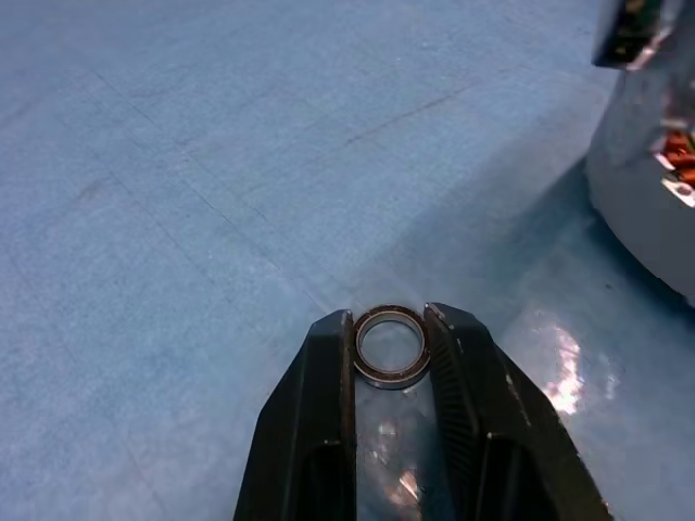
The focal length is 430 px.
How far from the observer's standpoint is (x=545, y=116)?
15.3cm

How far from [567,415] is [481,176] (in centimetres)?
7.6

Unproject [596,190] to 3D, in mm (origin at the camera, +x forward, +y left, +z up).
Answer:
(117, -68, 20)

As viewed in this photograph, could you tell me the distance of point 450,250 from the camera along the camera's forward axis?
0.12 m

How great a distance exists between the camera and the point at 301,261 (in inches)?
4.87

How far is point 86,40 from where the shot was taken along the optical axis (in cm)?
19.8

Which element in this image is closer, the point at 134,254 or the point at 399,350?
the point at 399,350

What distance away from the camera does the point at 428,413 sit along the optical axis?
0.10 metres

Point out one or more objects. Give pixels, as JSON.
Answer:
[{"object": "small metal ring", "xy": [390, 347]}]

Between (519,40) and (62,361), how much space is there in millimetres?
203

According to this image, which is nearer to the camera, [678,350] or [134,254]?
[678,350]

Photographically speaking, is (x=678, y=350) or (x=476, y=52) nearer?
(x=678, y=350)

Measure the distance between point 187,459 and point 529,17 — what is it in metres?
0.22

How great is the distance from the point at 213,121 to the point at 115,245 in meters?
0.06

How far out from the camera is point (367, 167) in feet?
0.47

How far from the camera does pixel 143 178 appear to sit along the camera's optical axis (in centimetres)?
14.5

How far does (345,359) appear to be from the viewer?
0.08 m

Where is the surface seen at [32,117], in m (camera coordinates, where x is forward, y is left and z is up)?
(0.169, 0.127, 0.059)
